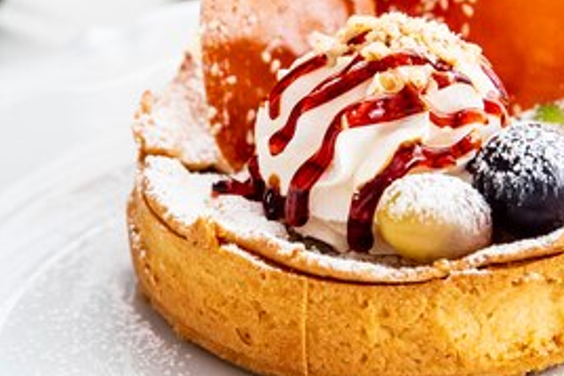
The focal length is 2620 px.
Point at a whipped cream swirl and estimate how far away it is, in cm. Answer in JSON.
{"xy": [371, 122], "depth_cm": 53.1}
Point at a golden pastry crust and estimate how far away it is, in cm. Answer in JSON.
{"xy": [390, 299], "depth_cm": 51.1}
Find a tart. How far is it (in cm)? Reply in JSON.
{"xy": [390, 148], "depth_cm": 52.8}
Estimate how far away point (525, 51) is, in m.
0.574
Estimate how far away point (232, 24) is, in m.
0.568
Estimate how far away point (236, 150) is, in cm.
56.8
